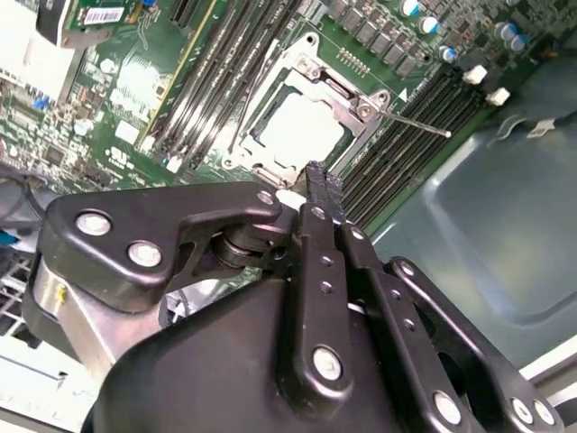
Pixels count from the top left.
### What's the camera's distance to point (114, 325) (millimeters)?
about 67 mm

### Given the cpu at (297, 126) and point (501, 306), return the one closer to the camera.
point (501, 306)

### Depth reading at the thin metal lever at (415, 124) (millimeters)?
about 224 mm

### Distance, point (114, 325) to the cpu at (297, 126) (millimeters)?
about 180 mm

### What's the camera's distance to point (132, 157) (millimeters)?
about 246 mm

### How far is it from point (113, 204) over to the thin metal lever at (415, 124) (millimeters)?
about 196 mm

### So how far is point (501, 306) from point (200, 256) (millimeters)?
about 132 mm

